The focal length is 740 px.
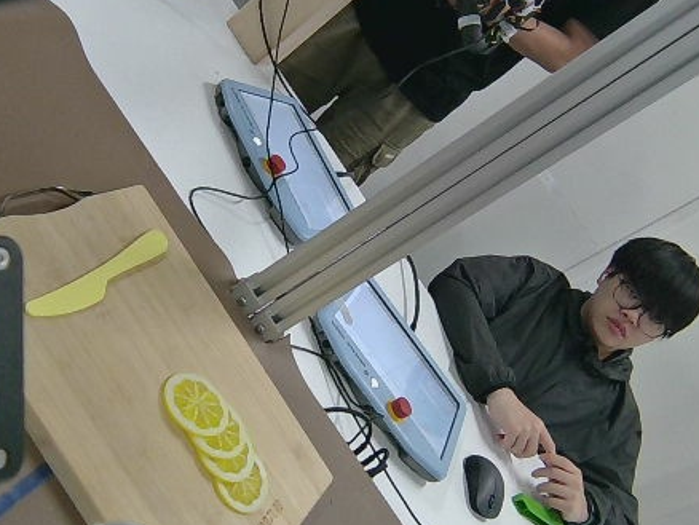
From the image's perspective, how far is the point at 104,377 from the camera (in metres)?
0.53

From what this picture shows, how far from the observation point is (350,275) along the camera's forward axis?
0.68 metres

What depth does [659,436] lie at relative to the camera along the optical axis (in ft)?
8.66

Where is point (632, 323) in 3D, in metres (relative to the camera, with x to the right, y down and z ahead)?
(0.563, 0.121, 1.476)

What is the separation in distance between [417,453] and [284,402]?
1.282 ft

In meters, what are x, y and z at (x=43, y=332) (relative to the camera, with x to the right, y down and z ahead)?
(-0.212, 0.049, 0.508)

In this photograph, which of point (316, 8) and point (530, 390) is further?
point (530, 390)

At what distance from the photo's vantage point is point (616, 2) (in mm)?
1517

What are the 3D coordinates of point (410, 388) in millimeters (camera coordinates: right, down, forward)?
(92, 189, 1106)

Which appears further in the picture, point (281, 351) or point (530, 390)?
point (530, 390)

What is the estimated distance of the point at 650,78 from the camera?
1.824 feet

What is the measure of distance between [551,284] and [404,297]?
41.9 cm

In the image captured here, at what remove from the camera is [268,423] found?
0.65m

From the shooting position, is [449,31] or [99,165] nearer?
[99,165]

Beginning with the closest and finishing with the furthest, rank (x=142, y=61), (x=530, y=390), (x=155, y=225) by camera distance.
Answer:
(x=155, y=225) → (x=142, y=61) → (x=530, y=390)

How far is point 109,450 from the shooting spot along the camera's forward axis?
503mm

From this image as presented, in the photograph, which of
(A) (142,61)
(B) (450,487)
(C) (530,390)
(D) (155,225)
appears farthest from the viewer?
(C) (530,390)

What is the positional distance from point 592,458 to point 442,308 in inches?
18.09

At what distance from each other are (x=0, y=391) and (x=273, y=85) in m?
1.13

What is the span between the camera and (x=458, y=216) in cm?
63.0

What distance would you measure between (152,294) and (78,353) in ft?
0.34

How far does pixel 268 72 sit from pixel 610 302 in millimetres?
817

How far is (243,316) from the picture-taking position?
0.72m
